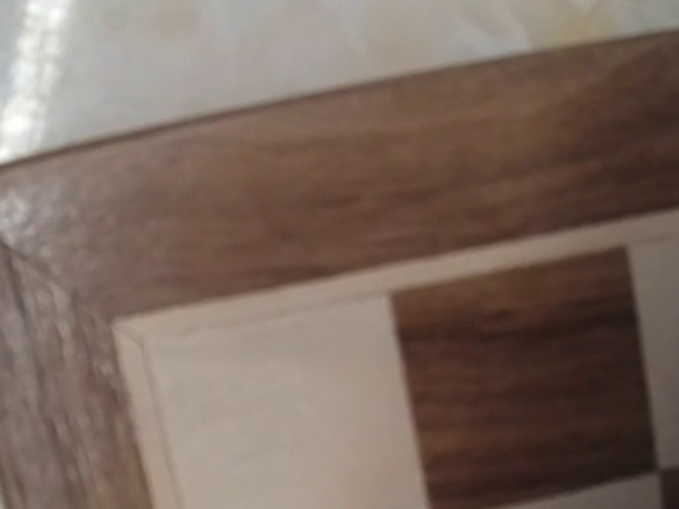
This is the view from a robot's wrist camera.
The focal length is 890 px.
[INFO] pixel (513, 39) depth estimate: 0.131 m
[INFO] pixel (455, 207) depth estimate: 0.108 m
[INFO] pixel (572, 14) depth estimate: 0.132 m
[INFO] pixel (292, 6) depth estimate: 0.129 m
[INFO] pixel (528, 309) depth estimate: 0.109 m
